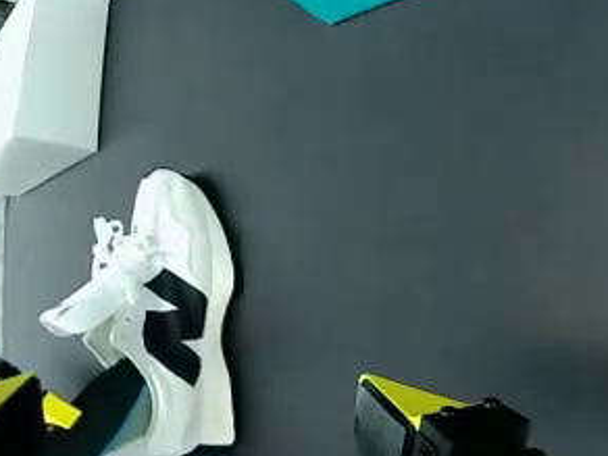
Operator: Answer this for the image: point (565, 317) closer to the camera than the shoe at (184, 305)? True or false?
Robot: true
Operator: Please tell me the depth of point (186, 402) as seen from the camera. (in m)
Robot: That's 0.351 metres.
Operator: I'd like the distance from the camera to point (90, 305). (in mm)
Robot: Around 326 millimetres.
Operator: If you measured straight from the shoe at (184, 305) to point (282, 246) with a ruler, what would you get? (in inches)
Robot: About 4.0 inches apart.
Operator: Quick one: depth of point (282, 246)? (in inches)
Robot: The depth is 15.1 inches.
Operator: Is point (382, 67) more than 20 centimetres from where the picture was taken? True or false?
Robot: true
